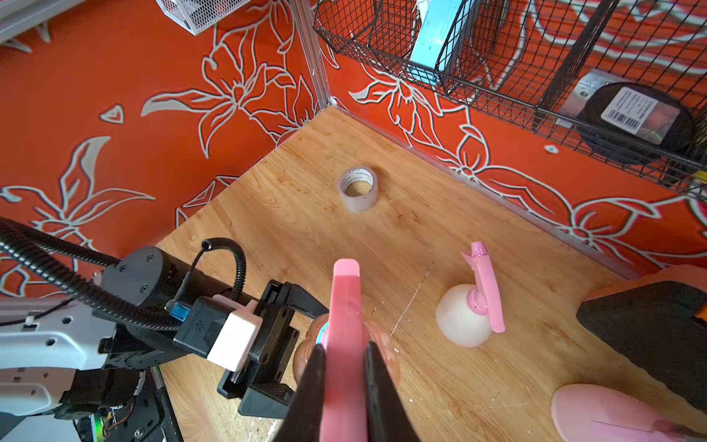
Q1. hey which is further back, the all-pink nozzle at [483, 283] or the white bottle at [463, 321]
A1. That's the white bottle.

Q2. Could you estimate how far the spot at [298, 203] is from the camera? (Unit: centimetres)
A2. 63.0 cm, roughly.

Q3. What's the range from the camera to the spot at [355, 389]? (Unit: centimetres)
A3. 7.1 cm from the camera.

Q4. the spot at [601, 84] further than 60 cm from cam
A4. No

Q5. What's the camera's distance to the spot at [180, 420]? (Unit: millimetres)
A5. I'd estimate 436 mm.

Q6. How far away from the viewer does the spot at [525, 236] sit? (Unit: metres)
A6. 0.482 m or so.

